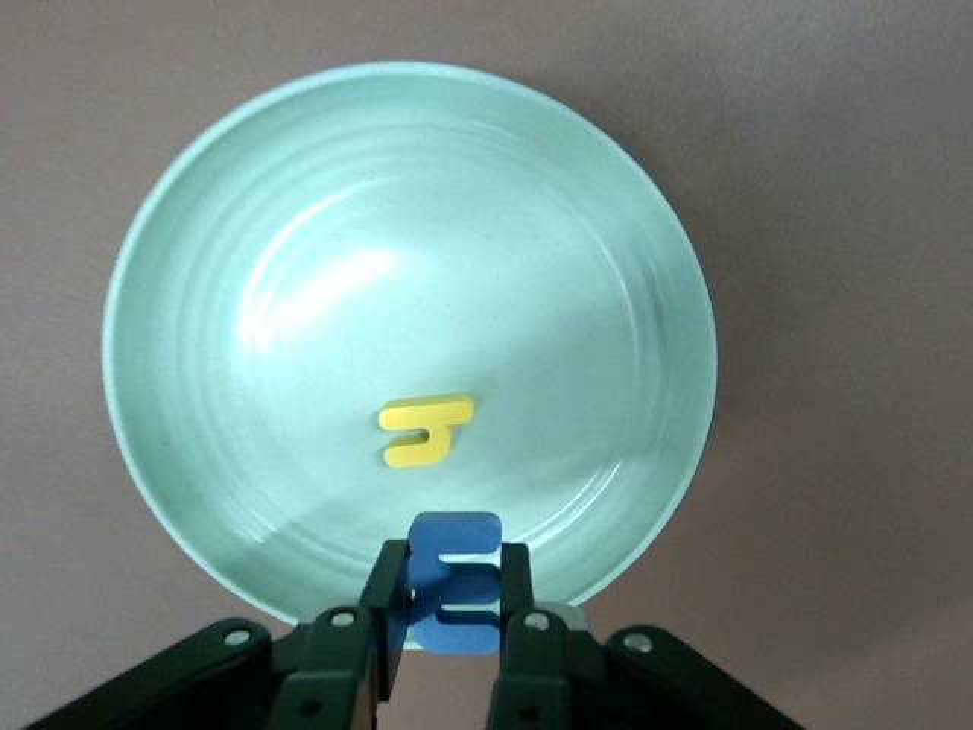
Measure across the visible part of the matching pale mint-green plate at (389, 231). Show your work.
Actual size ≈ 19.5 cm
Edge pixels: (104, 356), (711, 317)
Size in pixels = sqrt((711 - 104)^2 + (356 - 317)^2) = 608 px
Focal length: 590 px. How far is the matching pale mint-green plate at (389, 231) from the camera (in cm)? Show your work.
Depth = focal length * actual size / size in pixels = 590 * 19.5 / 608 = 18.9 cm
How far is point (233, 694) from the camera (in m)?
0.103
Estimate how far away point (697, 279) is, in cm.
18.7
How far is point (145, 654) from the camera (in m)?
0.248
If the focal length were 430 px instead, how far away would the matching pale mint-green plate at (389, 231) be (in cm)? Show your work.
Depth = focal length * actual size / size in pixels = 430 * 19.5 / 608 = 13.8 cm
